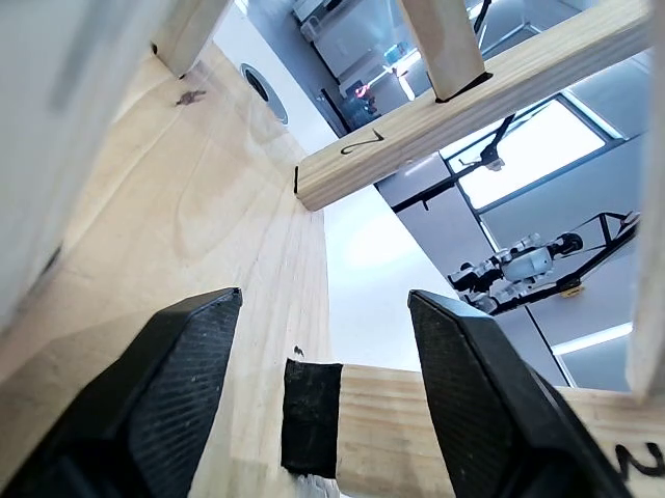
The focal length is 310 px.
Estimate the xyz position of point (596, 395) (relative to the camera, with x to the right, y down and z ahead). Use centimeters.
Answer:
(9.0, 4.2, 10.7)

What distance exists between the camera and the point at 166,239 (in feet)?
0.363

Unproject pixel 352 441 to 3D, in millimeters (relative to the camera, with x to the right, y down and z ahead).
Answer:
(8, 65, 122)

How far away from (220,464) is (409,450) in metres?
0.065

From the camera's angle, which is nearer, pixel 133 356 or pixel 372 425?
pixel 133 356

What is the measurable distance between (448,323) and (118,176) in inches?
5.06

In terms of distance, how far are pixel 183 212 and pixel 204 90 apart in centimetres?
11.8

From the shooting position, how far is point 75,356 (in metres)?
0.074

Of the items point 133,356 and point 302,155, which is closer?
point 133,356

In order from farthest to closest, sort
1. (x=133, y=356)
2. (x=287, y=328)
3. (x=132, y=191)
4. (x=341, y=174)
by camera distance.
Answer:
1. (x=341, y=174)
2. (x=287, y=328)
3. (x=132, y=191)
4. (x=133, y=356)

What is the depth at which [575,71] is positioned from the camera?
187 millimetres

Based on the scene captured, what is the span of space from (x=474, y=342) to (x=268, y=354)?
0.100 m

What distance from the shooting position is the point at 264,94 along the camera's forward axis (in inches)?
11.11

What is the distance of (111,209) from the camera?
10.6 cm

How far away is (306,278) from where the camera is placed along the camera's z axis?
0.200 meters

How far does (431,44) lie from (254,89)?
0.142 m

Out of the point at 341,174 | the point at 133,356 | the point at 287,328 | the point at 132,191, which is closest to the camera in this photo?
the point at 133,356

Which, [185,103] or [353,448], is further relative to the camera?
[185,103]

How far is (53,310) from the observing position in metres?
0.087

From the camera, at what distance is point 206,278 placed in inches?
4.64

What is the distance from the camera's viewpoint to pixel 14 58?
79 millimetres

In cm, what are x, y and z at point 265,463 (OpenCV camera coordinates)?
(-2.5, 7.2, 11.9)

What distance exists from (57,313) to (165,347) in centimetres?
4.8
